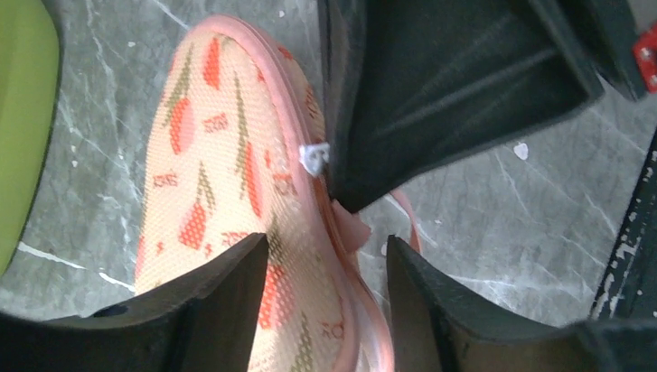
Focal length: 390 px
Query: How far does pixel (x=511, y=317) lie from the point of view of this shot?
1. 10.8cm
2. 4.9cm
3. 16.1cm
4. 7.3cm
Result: 4
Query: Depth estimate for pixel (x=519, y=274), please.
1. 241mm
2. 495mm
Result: 1
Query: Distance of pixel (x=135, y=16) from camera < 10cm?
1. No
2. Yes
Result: 1
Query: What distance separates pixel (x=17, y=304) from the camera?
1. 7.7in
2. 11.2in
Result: 2
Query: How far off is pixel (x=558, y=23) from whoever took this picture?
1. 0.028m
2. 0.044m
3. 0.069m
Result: 3
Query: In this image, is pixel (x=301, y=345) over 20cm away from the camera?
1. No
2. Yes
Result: 1
